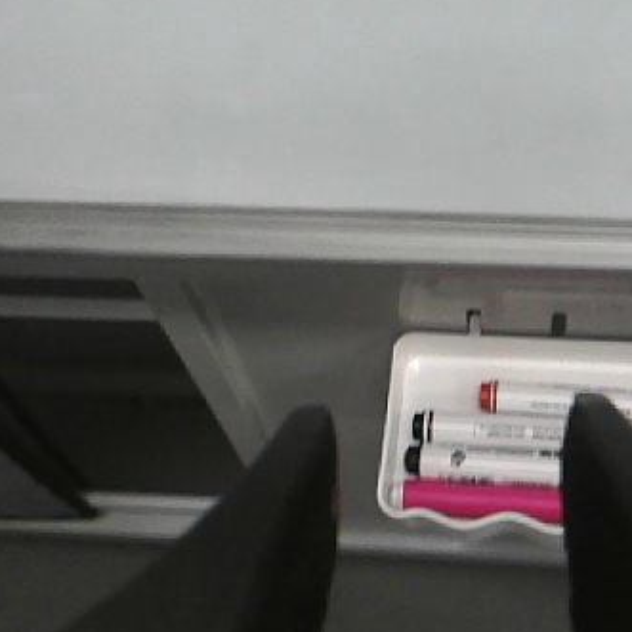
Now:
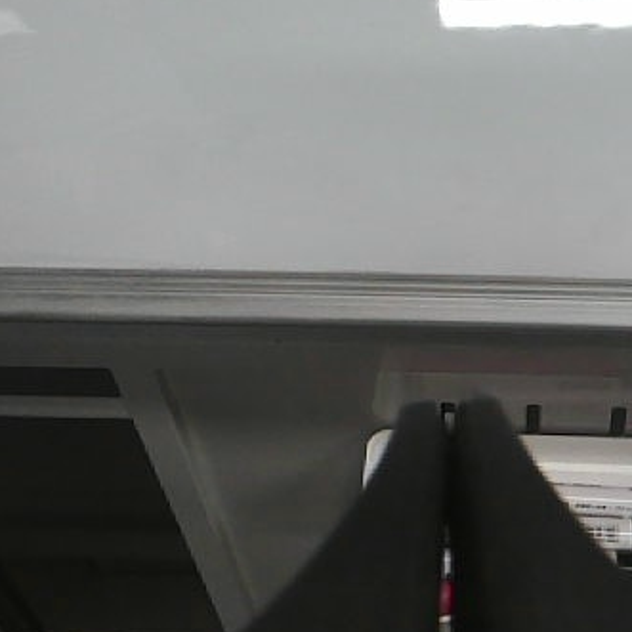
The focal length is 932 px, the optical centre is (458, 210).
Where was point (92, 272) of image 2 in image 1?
[105, 206]
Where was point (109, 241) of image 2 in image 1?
[120, 176]
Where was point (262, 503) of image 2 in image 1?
[291, 392]
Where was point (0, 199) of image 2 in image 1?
[3, 132]
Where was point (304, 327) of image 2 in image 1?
[325, 265]
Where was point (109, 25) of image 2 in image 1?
out of view
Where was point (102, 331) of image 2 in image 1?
[119, 263]
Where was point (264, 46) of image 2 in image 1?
out of view
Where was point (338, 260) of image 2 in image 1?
[359, 198]
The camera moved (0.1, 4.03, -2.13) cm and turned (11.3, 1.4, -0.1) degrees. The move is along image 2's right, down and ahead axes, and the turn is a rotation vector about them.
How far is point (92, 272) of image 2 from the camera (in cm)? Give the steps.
In image 1: (105, 206)
Lens distortion: small
Without the rotation = (105, 206) rotated by (-11.3, -1.4, 0.1) degrees = (72, 392)
Shift in y = 392 − 272 = 120 px
Pixels from centre = 392 − 210 = 182 px
Depth = (focal length × move down − pixels from centre × move ahead) / shift = (932 × 4.03 − 182 × (-2.13)) / 120 = (3755.96 − (-387.66)) / 120 = 4143.62 / 120 = 34.5 cm
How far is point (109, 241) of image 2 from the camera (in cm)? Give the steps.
In image 1: (120, 176)
Lens distortion: small
Without the rotation = (120, 176) rotated by (-11.3, -1.4, 0.1) degrees = (89, 361)
Shift in y = 361 − 241 = 120 px
Pixels from centre = 361 − 210 = 151 px
Depth = (focal length × move down − pixels from centre × move ahead) / shift = (932 × 4.03 − 151 × (-2.13)) / 120 = (3755.96 − (-321.63)) / 120 = 4077.59 / 120 = 34.0 cm
